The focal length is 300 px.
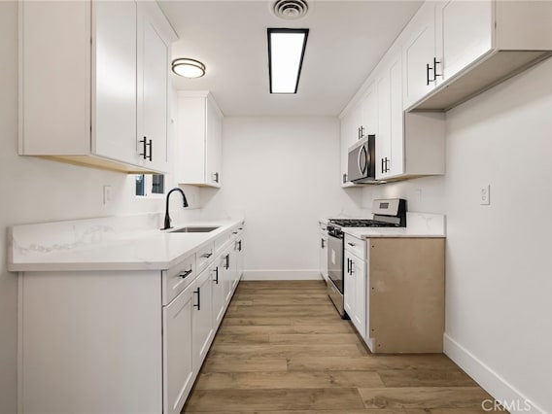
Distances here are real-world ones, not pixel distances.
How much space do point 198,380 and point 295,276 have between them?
263 cm

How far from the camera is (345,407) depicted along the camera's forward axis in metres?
1.61

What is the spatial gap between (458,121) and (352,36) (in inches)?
40.2

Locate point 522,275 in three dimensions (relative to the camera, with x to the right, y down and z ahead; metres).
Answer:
(1.27, 0.35, 1.51)

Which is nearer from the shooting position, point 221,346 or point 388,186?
point 221,346

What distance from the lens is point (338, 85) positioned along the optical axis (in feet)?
10.5

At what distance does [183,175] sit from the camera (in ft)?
11.3

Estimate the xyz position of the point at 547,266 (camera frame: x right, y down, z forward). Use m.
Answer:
(1.27, 0.28, 1.36)

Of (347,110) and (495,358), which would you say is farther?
(347,110)

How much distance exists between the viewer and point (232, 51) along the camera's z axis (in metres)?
2.49

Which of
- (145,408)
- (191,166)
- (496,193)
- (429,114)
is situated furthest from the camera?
(191,166)

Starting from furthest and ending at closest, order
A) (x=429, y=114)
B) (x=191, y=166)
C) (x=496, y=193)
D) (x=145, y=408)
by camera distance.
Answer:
(x=191, y=166) > (x=429, y=114) > (x=496, y=193) > (x=145, y=408)

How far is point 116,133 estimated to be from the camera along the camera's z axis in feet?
4.86

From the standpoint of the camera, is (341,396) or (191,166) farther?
(191,166)

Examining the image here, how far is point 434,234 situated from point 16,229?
2517 millimetres

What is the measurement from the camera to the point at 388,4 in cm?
193

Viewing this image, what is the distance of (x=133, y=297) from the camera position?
127 centimetres

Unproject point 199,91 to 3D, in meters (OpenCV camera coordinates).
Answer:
(-0.87, -1.32, 3.38)

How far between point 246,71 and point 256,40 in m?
0.57

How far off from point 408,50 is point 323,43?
2.12ft

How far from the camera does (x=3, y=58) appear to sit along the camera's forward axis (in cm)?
123

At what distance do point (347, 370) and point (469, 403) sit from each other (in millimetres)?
685

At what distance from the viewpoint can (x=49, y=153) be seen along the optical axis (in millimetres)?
1303
